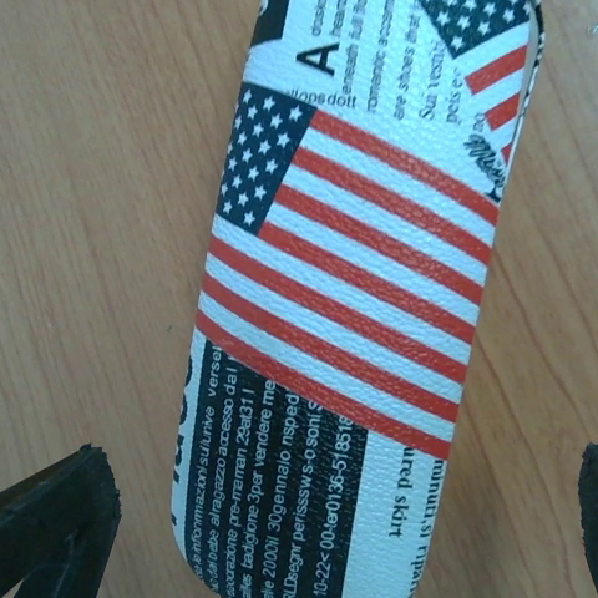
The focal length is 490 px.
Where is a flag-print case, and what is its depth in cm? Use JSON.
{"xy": [380, 112], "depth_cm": 9.2}
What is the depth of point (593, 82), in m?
0.121
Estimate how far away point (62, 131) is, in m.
0.152
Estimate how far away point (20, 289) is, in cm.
15.6
